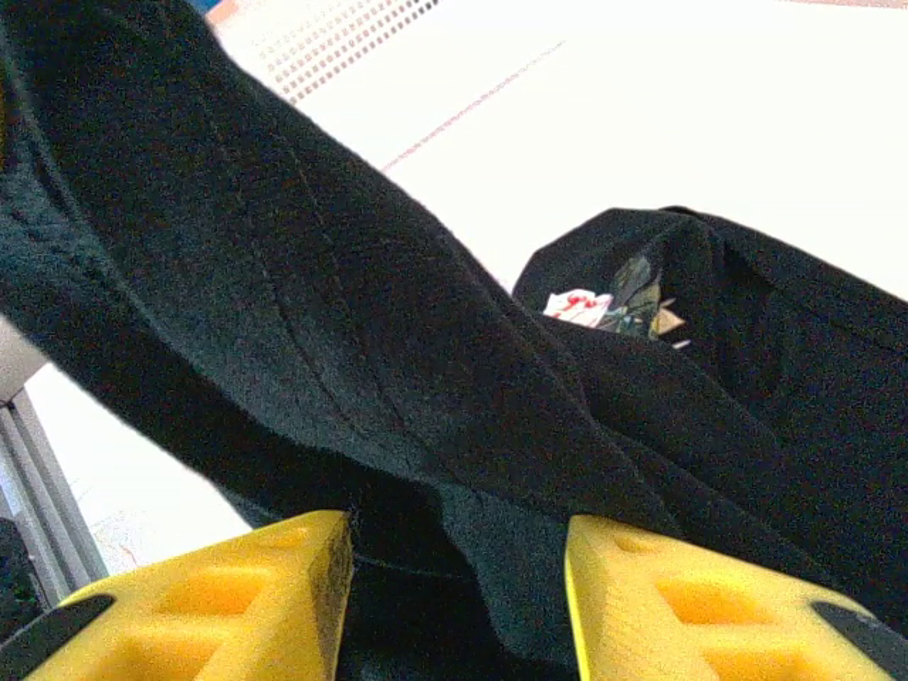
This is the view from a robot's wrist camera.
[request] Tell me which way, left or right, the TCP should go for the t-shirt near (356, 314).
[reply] To bring the tool in line with the t-shirt near (356, 314), nudge it left.
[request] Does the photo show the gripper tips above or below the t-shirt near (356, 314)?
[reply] The gripper tips appear below the t-shirt near (356, 314) in the photo.
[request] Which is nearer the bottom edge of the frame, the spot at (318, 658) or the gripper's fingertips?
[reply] The spot at (318, 658) is closer to the bottom edge than the gripper's fingertips.
